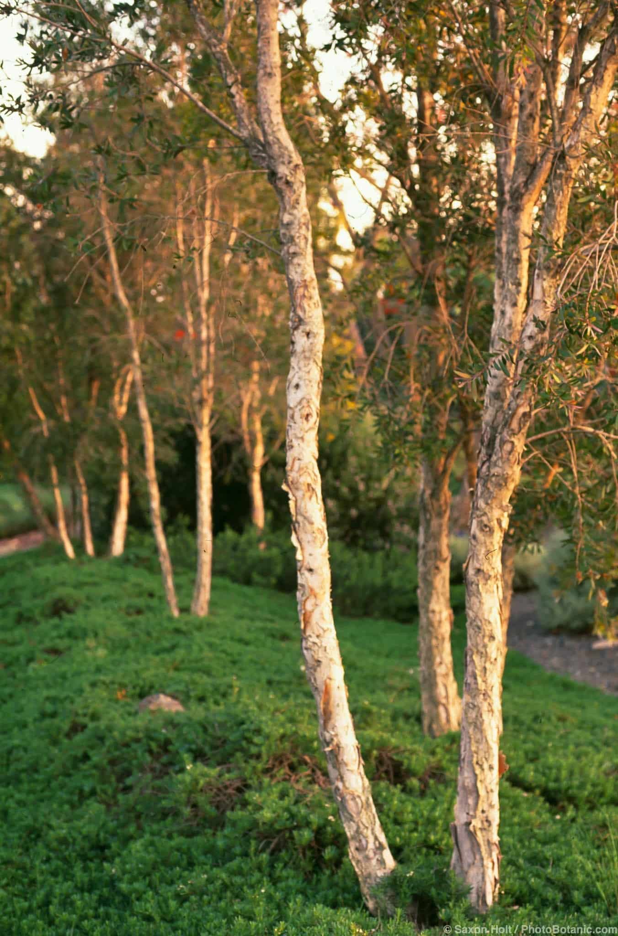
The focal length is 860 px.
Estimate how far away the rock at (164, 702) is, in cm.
680.9
